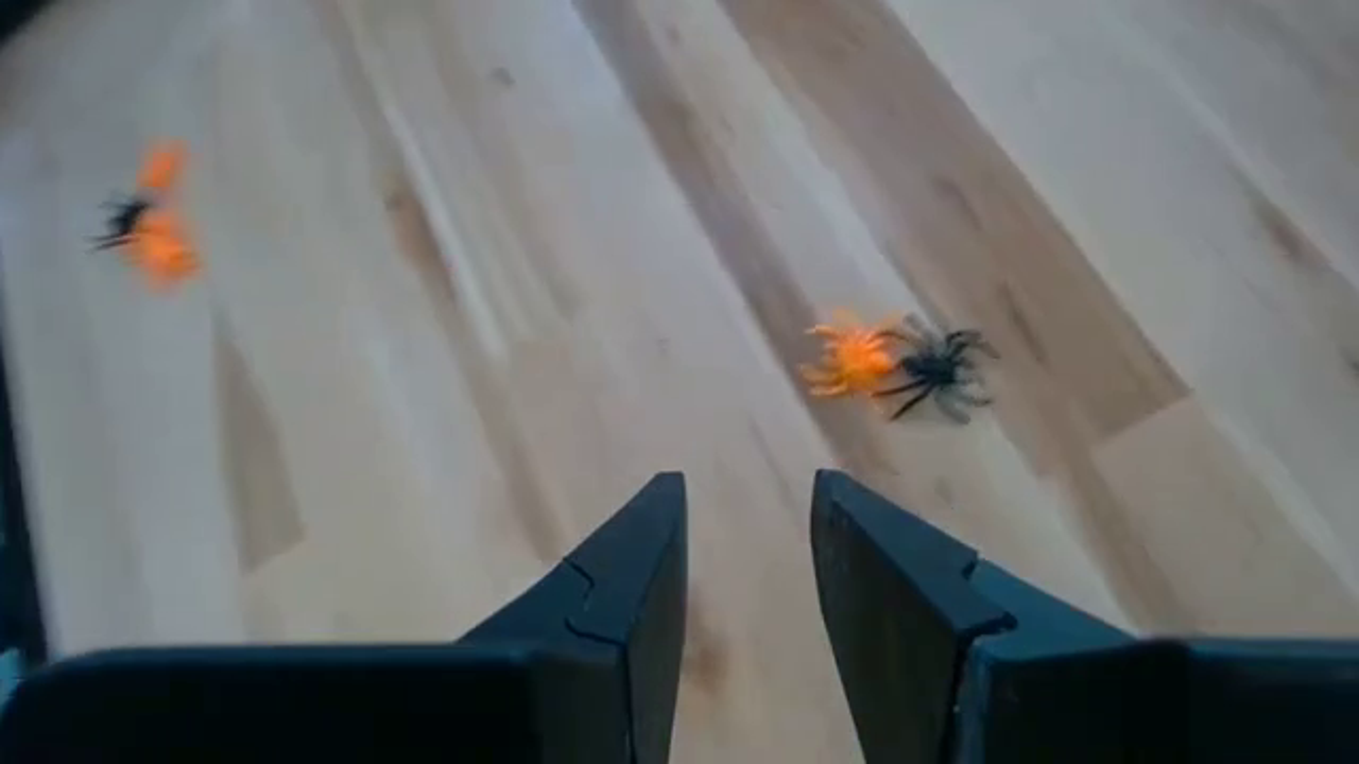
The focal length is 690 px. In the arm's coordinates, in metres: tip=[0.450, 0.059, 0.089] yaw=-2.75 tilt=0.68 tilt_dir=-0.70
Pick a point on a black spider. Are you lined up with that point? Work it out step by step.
Black spider: pixel (941, 370)
Going straight down, the gripper lands at: (845, 520)
Error right in the image: about 0.029 m
Error up in the image: about 0.041 m
Image right, in the arm's axes = (cos(yaw), sin(yaw)) = (cos(-2.75), sin(-2.75)) = (-0.924, -0.382)
Image up, in the arm's axes = (-sin(yaw), cos(yaw)) = (0.382, -0.924)
Move = error right * image right + error up * image up = 0.029 * (-0.924, -0.382) + 0.041 * (0.382, -0.924) = (-0.011, -0.049) m
Goal = tip + move = (0.450, 0.059) + (-0.011, -0.049) = (0.439, 0.010) m
Distance to move = sqrt((-0.011)^2 + (-0.049)^2) = 0.050 m
Lined up (within 0.02 m)? 0.050 >= 0.02, so no
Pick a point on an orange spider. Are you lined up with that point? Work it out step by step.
Orange spider: pixel (856, 368)
Going straight down, the gripper lands at: (845, 520)
Error right in the image: about 0.005 m
Error up in the image: about 0.043 m
Image right, in the arm's axes = (cos(yaw), sin(yaw)) = (cos(-2.75), sin(-2.75)) = (-0.924, -0.382)
Image up, in the arm's axes = (-sin(yaw), cos(yaw)) = (0.382, -0.924)
Move = error right * image right + error up * image up = 0.005 * (-0.924, -0.382) + 0.043 * (0.382, -0.924) = (0.012, -0.042) m
Goal = tip + move = (0.450, 0.059) + (0.012, -0.042) = (0.462, 0.017) m
Distance to move = sqrt(0.012^2 + (-0.042)^2) = 0.044 m
Lined up (within 0.02 m)? 0.044 >= 0.02, so no
